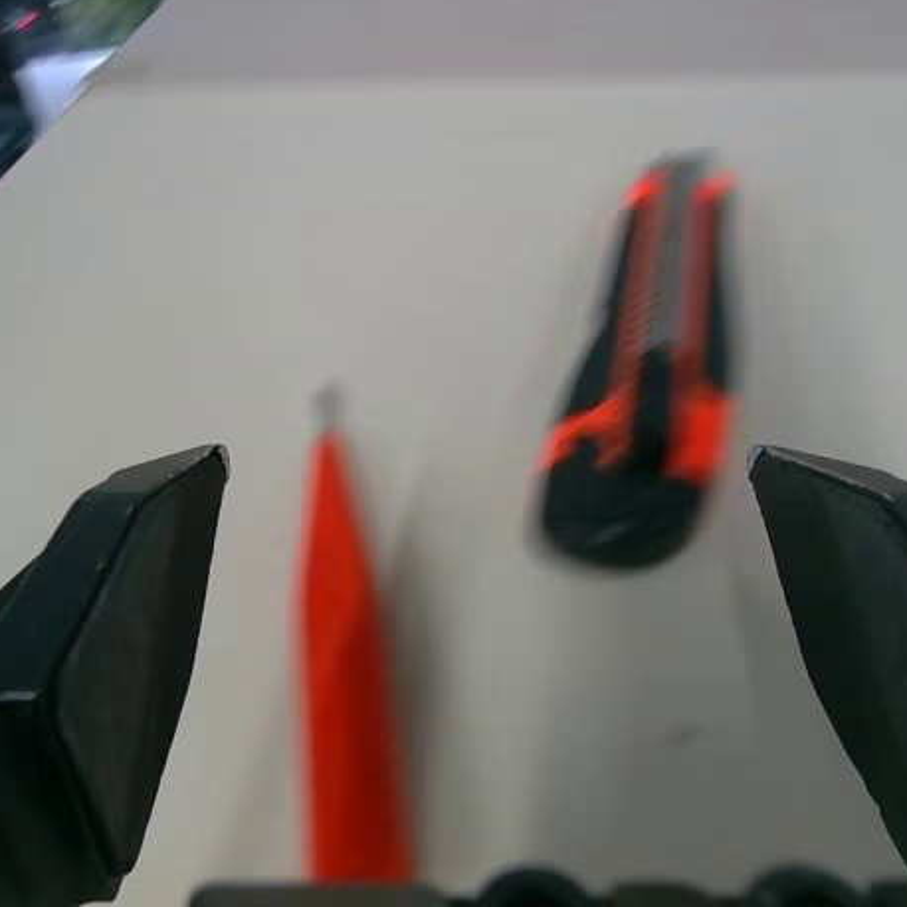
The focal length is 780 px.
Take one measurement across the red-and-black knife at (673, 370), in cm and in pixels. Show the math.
Real size ≈ 3.5 cm
Edge pixels: (592, 344), (727, 388)
Size in the image = √((727 − 592)² + (388 − 344)²) = 142 px
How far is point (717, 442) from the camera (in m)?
0.169
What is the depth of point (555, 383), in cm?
20.0
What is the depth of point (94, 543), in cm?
7.0
